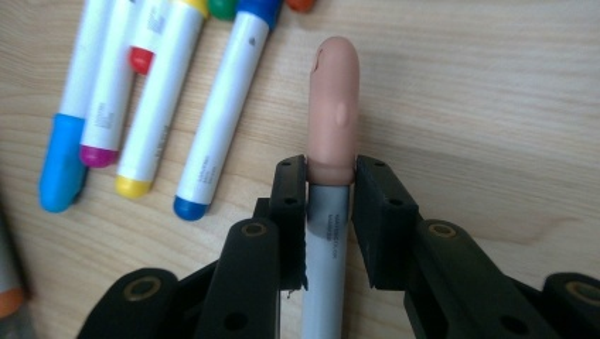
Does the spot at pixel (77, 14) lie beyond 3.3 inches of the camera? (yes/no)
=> yes
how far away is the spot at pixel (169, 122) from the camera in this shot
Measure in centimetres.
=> approximately 14.3 centimetres
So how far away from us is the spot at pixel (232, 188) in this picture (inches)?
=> approximately 5.4 inches
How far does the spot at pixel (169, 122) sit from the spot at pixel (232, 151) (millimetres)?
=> approximately 34 millimetres
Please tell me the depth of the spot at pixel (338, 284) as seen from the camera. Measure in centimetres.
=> approximately 9.2 centimetres
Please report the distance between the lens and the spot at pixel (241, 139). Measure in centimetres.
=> approximately 13.9 centimetres
